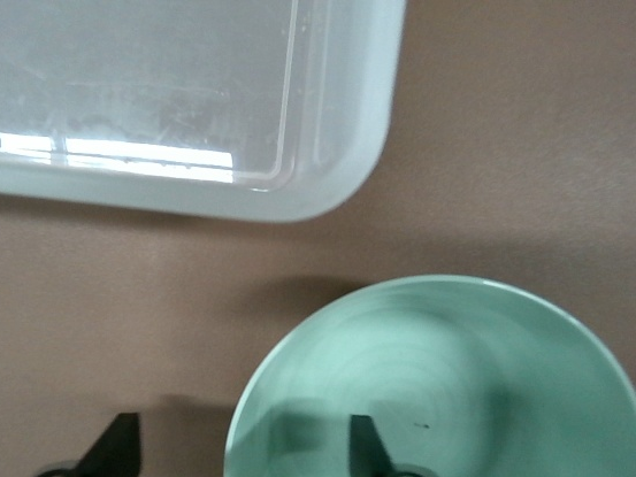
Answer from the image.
range to the mint-green bowl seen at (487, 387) from gripper tips ... 94 mm.
